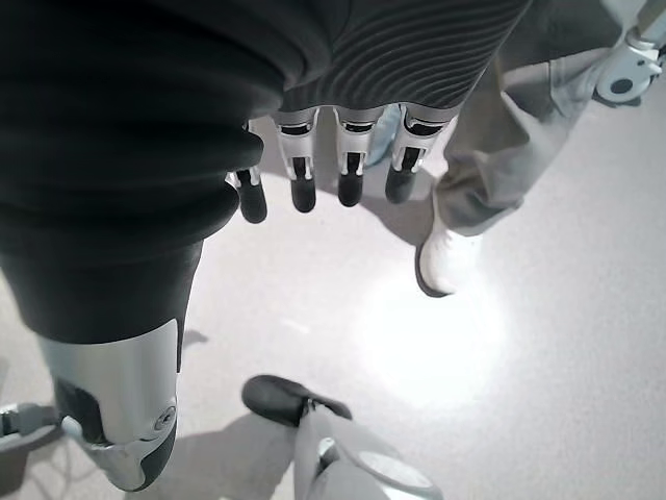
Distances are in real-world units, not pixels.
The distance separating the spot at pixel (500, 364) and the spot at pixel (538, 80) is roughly 41.9 cm.
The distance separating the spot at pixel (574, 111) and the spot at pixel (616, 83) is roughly 44.7 cm.
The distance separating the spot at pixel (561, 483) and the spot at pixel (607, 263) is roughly 37.7 cm.
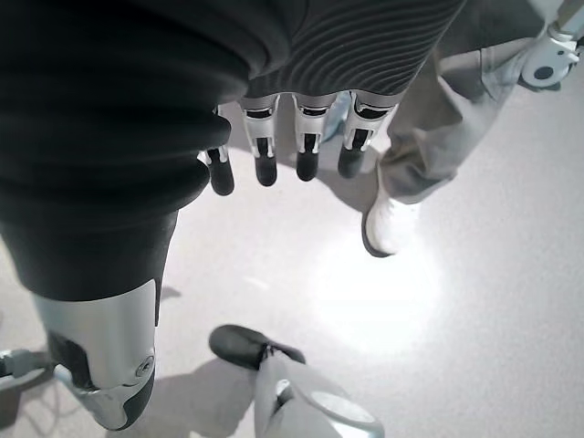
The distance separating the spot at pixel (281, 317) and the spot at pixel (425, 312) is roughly 27.5 cm.
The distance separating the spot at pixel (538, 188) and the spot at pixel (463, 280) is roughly 27.9 cm.
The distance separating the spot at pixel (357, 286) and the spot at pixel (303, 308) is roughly 11.4 cm.
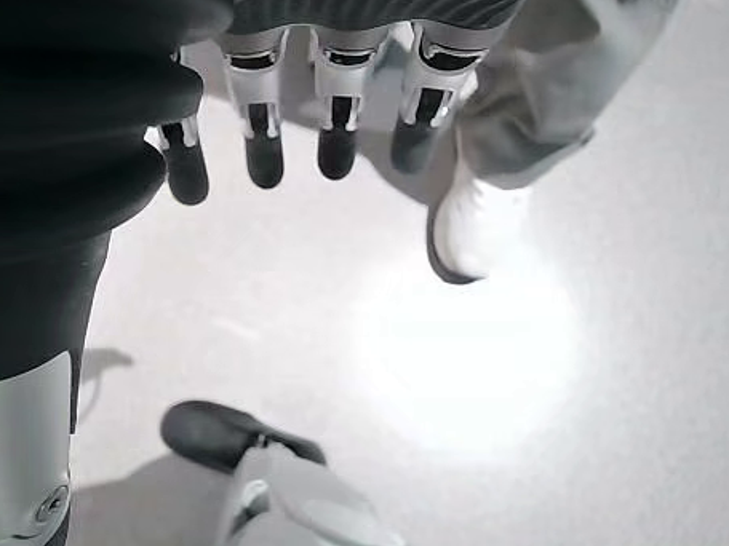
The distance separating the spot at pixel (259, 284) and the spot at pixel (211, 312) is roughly 6.2 cm.
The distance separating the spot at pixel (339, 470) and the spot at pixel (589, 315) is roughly 32.3 cm.
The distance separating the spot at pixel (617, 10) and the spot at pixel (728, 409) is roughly 44.6 cm.
